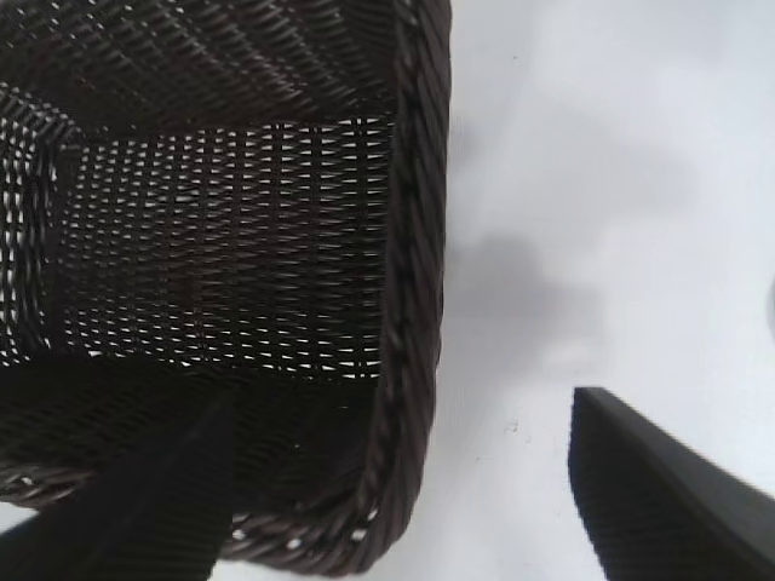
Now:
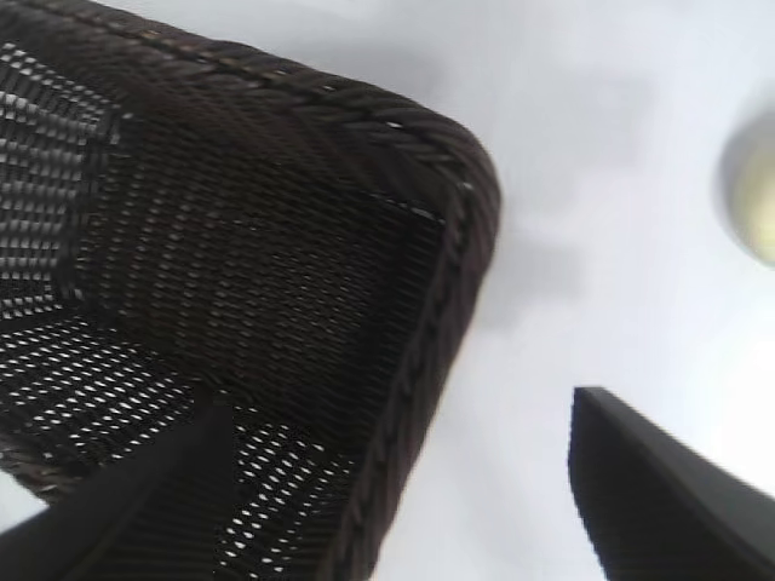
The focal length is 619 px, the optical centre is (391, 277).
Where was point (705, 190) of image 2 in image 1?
[757, 305]
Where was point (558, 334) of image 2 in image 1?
hidden
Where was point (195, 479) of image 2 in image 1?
on the gripper
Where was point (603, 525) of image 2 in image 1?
on the gripper
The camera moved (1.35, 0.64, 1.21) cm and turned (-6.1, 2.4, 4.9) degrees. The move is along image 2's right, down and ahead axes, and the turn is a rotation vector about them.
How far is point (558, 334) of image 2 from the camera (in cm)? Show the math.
In image 1: hidden, so can't triangulate
Depth by eye ≈ 26.9 cm
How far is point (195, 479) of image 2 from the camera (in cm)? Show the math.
In image 1: it moves with the camera, so can't triangulate
Depth by eye ≈ 9.9 cm
